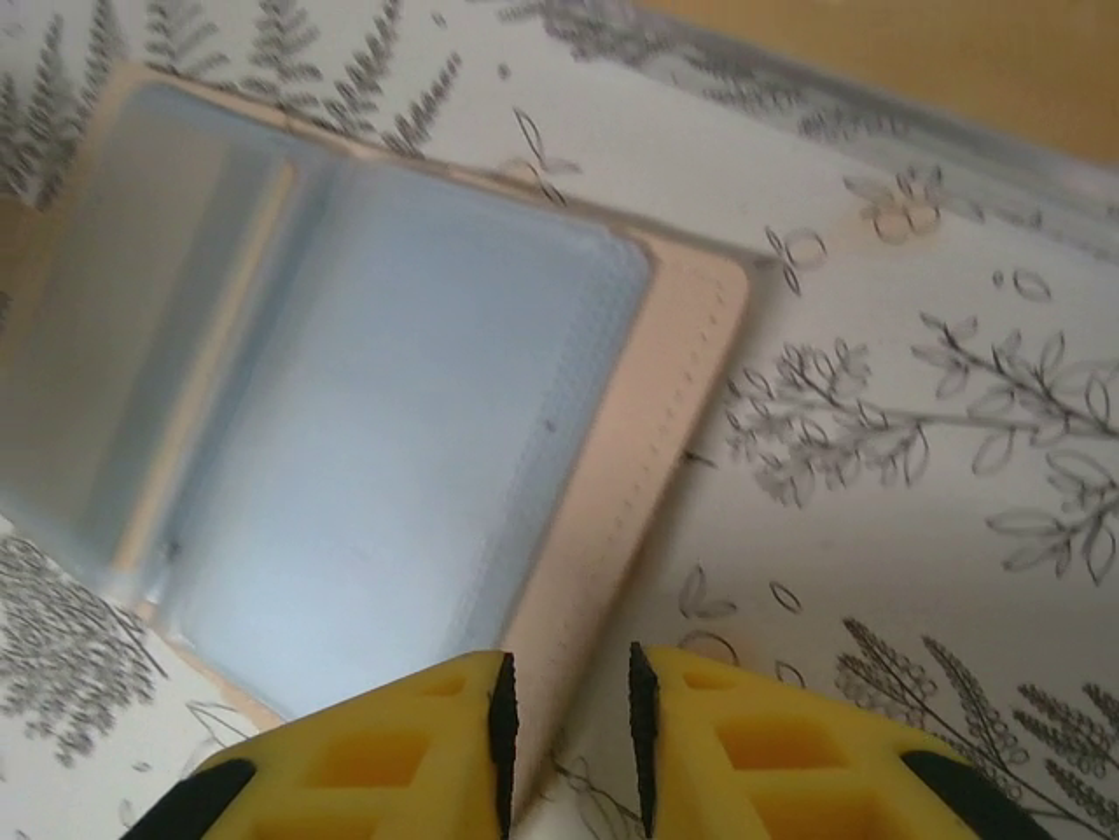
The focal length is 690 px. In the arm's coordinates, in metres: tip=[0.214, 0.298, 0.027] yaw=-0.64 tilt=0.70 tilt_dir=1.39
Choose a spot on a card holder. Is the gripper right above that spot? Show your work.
Card holder: pixel (352, 406)
Spot straight below the gripper: (599, 665)
Error right in the picture ≈ -0.041 m
Error up in the picture ≈ 0.042 m
Picture right, in the arm's axes = (cos(yaw), sin(yaw)) = (cos(-0.64), sin(-0.64)) = (0.802, -0.597)
Picture up, in the arm's axes = (-sin(yaw), cos(yaw)) = (0.597, 0.802)
Move = error right × picture right + error up × picture up = -0.041 × (0.802, -0.597) + 0.042 × (0.597, 0.802) = (-0.008, 0.058) m
Goal = tip + move = (0.214, 0.298) + (-0.008, 0.058) = (0.206, 0.356) m
Distance to move = √((-0.008)² + 0.058²) = 0.059 m
Lined up (within 0.02 m)? 0.059 ≥ 0.02, so no
